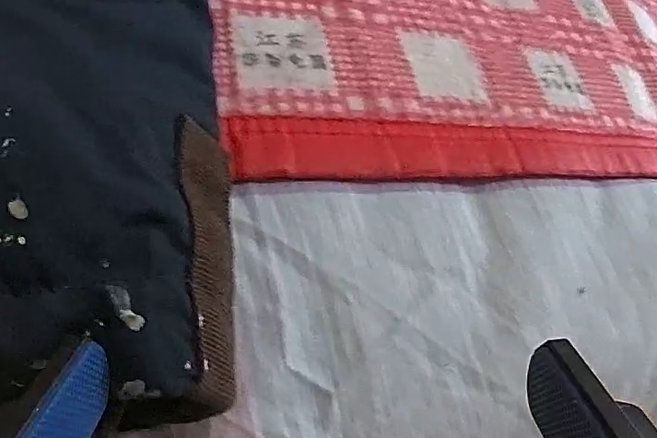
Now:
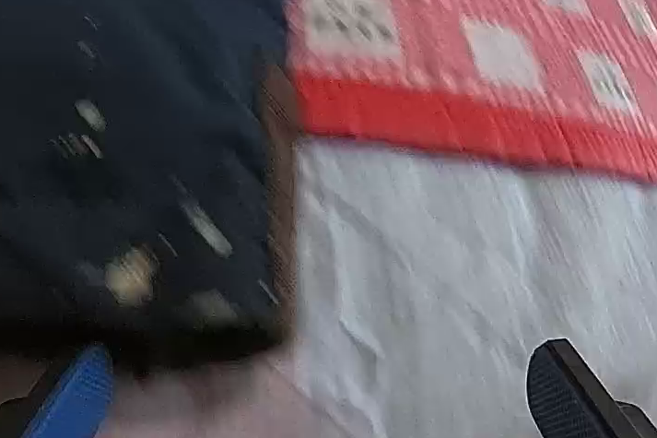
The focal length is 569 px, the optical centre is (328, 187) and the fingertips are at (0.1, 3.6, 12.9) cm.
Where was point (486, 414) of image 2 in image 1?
[444, 436]
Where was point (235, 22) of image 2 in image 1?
[152, 87]
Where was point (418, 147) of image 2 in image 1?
[358, 178]
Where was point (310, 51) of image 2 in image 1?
[242, 91]
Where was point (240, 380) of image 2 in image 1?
[196, 432]
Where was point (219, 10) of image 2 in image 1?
[136, 76]
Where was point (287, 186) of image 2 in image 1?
[214, 249]
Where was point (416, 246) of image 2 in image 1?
[361, 280]
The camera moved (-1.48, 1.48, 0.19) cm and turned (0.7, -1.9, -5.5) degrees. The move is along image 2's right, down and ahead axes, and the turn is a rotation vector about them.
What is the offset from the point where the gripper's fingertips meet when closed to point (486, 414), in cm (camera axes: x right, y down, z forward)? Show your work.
Same point in image 1: (444, 436)
Lens distortion: too large to triangulate
Depth by eye ≈ 16.6 cm
Right of the camera ≈ 5.0 cm
Down from the camera ≈ 7.2 cm
Offset = (right, down, depth) - fingertips = (5.0, 7.2, 16.6) - (0.1, 3.6, 12.9) = (4.9, 3.6, 3.7) cm
Would the fingertips close on that exact spot? no
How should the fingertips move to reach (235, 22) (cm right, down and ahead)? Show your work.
Same point in image 1: (152, 87)
Lens distortion: small
Corrected for the turn = (152, 87) rotated by (-0.7, 1.9, 5.5) degrees = (183, 80)
Shift in y = 80 - 22 = 58 px
Pixels from centre = 80 - 187 = -107 px
Depth = (focal length × move down - pixels from centre × move ahead) / shift = (569 × 1.48 - (-107) × 0.19) / 58 = (842.12 - (-20.33)) / 58 = 862.45 / 58 = 14.9 cm
Right of the camera ≈ -2.5 cm
Down from the camera ≈ -4.5 cm
Offset = (right, down, depth) - fingertips = (-2.5, -4.5, 14.9) - (0.1, 3.6, 12.9) = (-2.6, -8.1, 2.0) cm
Would the fingertips close on that exact spot? no
